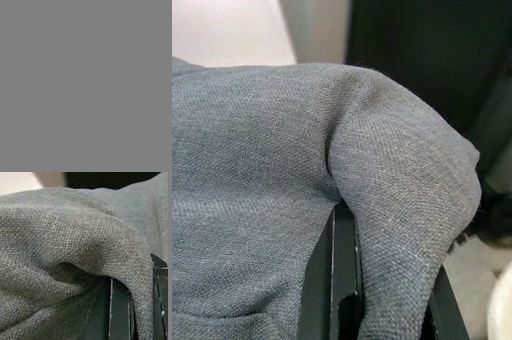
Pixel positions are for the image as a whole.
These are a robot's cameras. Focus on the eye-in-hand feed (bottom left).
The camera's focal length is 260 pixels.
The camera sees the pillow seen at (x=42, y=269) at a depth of 87 mm.
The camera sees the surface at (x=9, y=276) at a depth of 79 mm.
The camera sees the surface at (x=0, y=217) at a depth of 82 mm.
